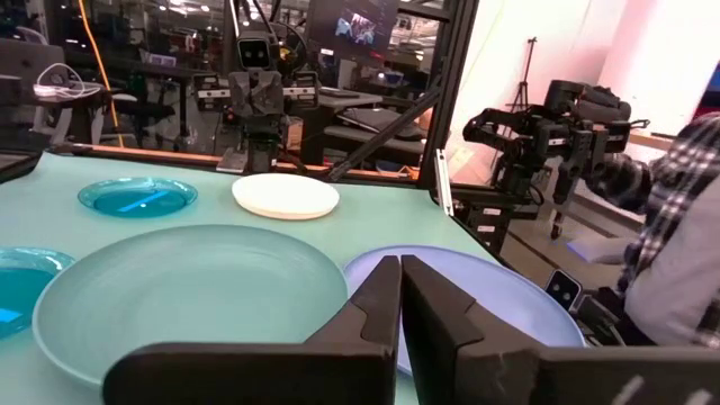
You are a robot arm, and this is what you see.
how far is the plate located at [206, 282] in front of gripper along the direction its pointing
About 0.24m.

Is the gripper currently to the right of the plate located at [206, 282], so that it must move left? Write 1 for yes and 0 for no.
1

